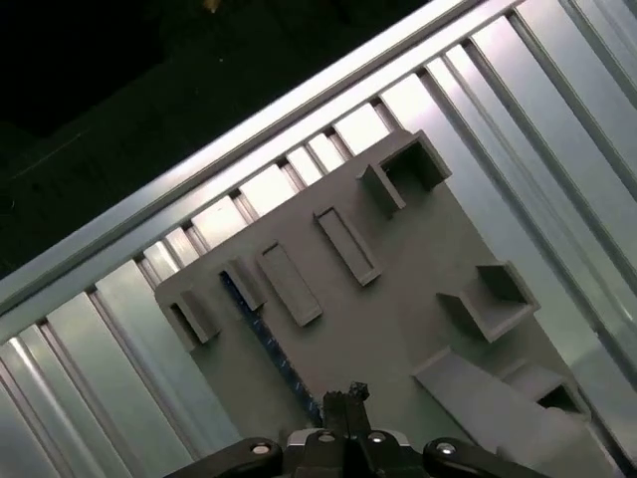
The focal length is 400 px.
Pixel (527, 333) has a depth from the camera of 10 in.
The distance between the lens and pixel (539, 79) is 11 in.
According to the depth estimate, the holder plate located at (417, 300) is 10 in from the camera.
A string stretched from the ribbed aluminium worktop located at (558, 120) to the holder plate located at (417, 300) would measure 6 in.
